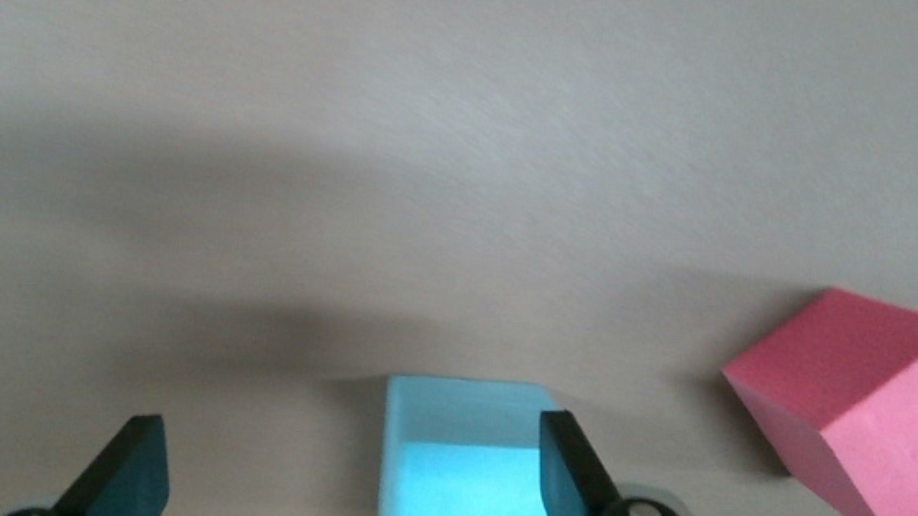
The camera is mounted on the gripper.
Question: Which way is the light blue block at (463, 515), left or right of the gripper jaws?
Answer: Right.

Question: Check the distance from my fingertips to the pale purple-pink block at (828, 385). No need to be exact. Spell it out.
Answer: Seventeen centimetres.

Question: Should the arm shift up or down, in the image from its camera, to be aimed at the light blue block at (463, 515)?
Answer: Down.

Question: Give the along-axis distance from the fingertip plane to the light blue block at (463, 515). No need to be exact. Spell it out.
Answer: Three centimetres.

